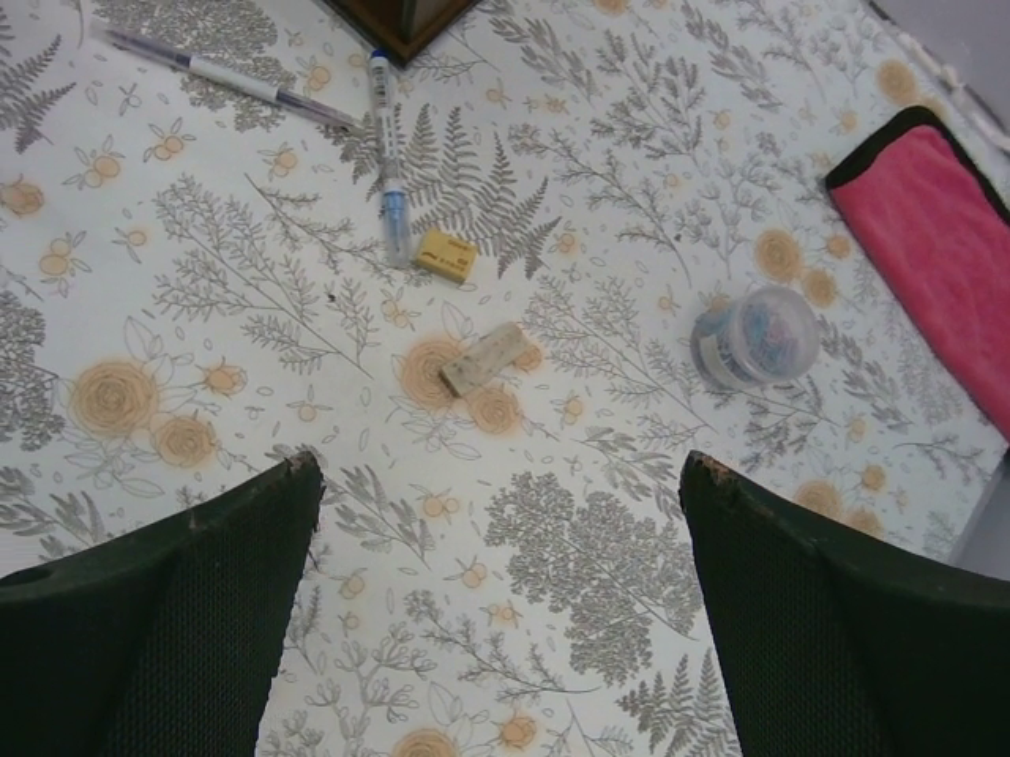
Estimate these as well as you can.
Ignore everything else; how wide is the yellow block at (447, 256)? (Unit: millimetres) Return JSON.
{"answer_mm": 32}
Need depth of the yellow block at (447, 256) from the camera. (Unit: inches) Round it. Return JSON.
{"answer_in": 14}
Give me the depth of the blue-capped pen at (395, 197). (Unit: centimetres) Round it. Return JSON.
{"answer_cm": 37}
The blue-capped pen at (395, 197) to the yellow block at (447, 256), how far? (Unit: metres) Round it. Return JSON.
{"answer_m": 0.05}
